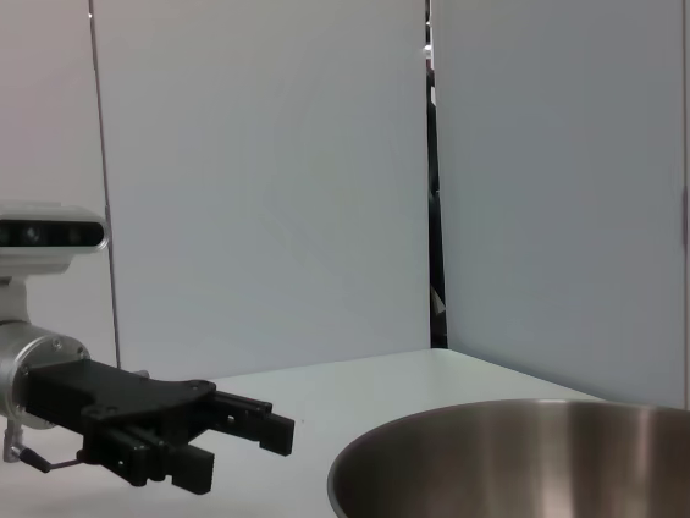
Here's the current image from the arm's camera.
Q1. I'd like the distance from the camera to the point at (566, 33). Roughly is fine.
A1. ~74 cm

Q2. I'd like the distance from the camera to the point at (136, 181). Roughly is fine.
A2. ~82 cm

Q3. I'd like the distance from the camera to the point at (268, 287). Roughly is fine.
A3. ~90 cm

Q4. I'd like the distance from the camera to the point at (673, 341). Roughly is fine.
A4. ~66 cm

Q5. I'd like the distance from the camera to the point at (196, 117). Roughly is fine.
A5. ~84 cm

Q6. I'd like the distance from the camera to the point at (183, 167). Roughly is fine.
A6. ~84 cm

